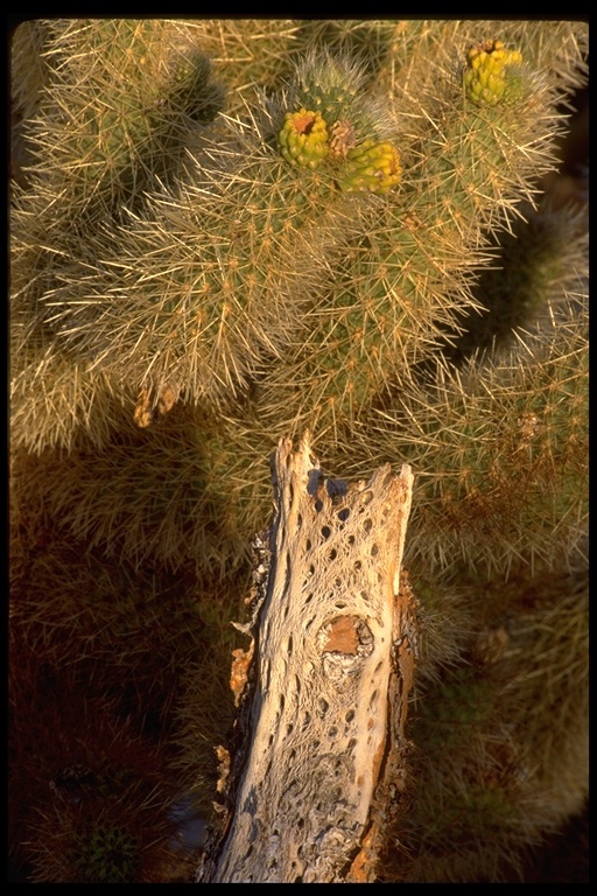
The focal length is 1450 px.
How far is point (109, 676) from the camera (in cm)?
76.4
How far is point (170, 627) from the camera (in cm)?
75.9
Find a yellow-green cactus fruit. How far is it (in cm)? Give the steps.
Location: (491, 74)
Edge pixels: (487, 105), (494, 41)
Apparent span = √((494 − 487)² + (105 − 41)²) = 64 px
True span ≈ 2.8 cm
Depth = focal length × true span / apparent span = 1450 × 2.8 / 64 = 63.4 cm
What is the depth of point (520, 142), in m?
0.662
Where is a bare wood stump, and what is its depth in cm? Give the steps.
Location: (320, 684)
Edge pixels: (292, 880), (344, 484)
Apparent span = √((344 − 292)² + (880 − 484)²) = 399 px
True span ≈ 16.1 cm
Depth = focal length × true span / apparent span = 1450 × 16.1 / 399 = 58.5 cm
